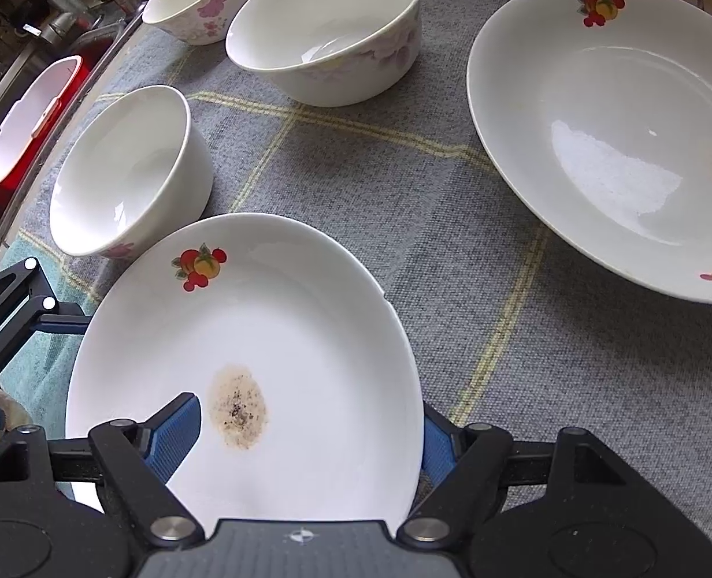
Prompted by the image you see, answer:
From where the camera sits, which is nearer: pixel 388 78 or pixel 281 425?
pixel 281 425

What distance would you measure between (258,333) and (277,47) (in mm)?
171

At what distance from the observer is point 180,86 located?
0.965 feet

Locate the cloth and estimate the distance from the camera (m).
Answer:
(519, 370), 0.156 m

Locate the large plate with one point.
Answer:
(623, 140)

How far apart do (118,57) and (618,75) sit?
473 mm

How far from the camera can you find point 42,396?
231mm

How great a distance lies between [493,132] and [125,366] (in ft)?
0.62

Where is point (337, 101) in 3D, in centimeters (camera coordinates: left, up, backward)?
(0.8, 9.8, -21.2)

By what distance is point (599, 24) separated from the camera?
17.5 cm

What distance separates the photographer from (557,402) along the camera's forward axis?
14.7 cm

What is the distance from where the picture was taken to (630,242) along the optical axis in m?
0.14

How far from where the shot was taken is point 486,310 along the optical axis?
0.551ft

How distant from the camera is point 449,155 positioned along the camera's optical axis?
0.637 ft

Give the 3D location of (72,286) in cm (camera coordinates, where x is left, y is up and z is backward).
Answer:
(19.5, 0.4, -25.4)

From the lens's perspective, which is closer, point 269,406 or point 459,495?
point 459,495

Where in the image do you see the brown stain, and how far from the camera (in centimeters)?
[238, 417], 16.5 centimeters

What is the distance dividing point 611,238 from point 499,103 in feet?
0.24

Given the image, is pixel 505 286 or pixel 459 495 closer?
pixel 459 495

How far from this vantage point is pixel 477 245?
0.18 meters
